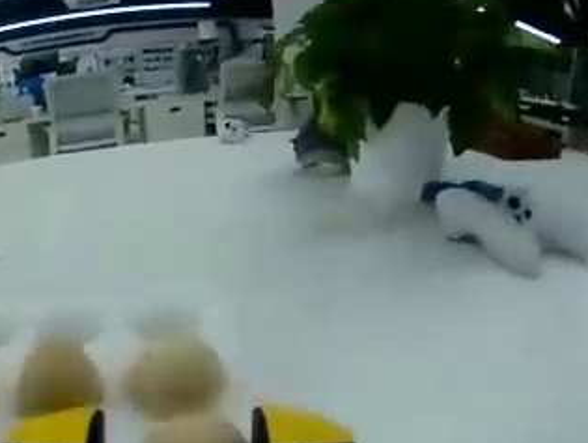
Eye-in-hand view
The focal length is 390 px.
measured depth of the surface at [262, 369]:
217mm
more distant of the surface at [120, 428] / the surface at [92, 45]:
the surface at [92, 45]
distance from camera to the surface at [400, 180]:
489mm
